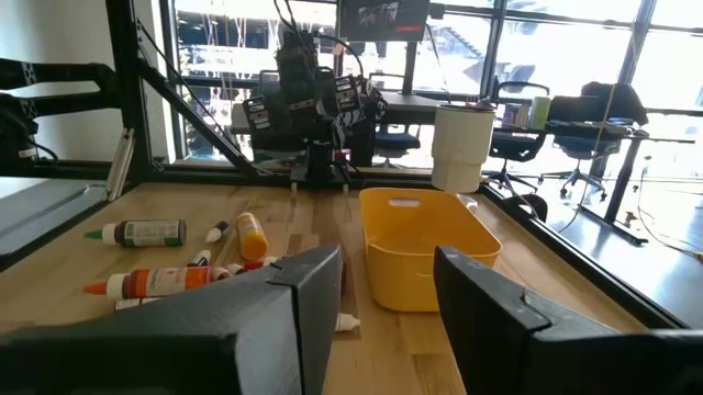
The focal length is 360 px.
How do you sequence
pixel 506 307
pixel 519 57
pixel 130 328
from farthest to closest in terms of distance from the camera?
pixel 519 57 → pixel 506 307 → pixel 130 328

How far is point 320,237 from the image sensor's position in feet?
1.778

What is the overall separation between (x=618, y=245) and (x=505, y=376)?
3.141 meters

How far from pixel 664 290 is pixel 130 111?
2.661 meters

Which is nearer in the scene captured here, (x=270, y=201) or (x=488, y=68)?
(x=270, y=201)

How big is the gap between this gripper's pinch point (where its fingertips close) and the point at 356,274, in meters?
0.353

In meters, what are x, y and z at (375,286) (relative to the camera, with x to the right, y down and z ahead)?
(0.018, 0.096, 0.383)

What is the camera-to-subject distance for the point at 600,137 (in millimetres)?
2458

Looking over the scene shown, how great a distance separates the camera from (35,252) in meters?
0.443

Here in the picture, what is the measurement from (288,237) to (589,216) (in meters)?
3.342

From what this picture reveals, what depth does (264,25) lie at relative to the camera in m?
3.262

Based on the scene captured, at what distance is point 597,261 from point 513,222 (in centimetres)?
16.6

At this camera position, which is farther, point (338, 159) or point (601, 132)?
point (601, 132)

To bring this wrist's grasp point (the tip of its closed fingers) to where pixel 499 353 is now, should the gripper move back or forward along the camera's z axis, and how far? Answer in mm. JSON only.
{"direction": "back", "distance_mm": 42}

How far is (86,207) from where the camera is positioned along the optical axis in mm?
595

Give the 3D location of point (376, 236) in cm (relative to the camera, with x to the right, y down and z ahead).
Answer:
(2.8, 5.8, 53.7)

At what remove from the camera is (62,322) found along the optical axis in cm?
33.6

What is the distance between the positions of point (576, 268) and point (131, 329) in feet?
1.891

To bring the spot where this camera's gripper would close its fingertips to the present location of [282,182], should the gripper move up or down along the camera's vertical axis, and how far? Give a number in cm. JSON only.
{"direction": "up", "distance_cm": 5.1}

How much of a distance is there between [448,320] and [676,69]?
4.984 m

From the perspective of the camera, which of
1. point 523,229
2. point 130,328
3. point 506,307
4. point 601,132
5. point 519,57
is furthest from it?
point 519,57

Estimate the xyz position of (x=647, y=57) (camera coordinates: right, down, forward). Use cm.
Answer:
(294.8, -143.3, 357.7)

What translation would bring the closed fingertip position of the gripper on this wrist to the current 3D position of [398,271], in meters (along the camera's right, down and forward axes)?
(0.029, 0.054, 0.243)

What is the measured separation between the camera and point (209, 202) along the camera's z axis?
640mm

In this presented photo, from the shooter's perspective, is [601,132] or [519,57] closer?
[601,132]

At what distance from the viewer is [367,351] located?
32.9 centimetres

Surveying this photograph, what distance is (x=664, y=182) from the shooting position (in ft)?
11.295
